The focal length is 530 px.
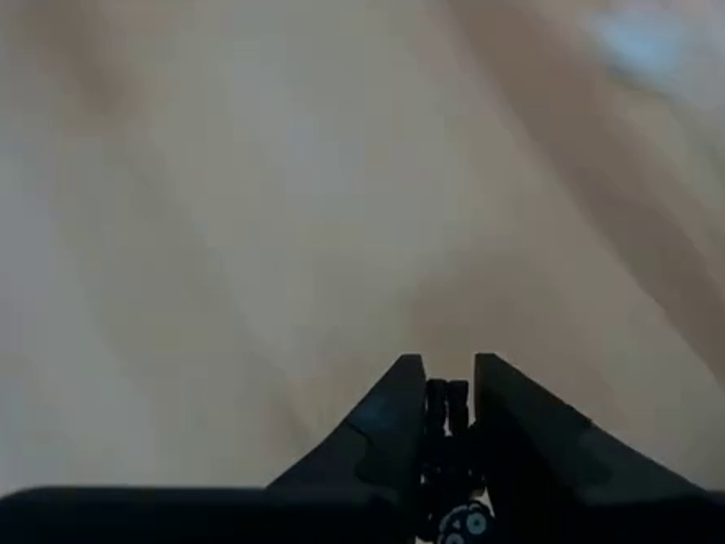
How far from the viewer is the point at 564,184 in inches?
6.92

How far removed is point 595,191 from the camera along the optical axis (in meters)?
0.174

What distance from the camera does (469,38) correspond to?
0.608 ft

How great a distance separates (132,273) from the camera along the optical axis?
18.4 centimetres

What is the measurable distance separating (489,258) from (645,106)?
7.6 cm

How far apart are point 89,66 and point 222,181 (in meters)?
0.066

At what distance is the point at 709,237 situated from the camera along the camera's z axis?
16.9 centimetres

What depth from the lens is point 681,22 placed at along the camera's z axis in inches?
7.07

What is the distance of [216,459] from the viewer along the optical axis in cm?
17.4

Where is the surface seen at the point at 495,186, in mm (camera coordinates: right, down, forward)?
(45, -29, 178)

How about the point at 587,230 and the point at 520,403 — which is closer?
the point at 520,403

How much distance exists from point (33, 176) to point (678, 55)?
0.228 m

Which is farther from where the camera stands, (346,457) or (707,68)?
(707,68)

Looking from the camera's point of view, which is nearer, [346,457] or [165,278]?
[346,457]

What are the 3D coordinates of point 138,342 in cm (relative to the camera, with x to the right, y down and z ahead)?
(-7.4, 2.4, 18.1)

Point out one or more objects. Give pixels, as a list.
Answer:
- small black trinket [439,414]
- tiny black trinket [444,461]

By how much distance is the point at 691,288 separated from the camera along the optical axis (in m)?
0.168

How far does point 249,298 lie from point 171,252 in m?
0.031
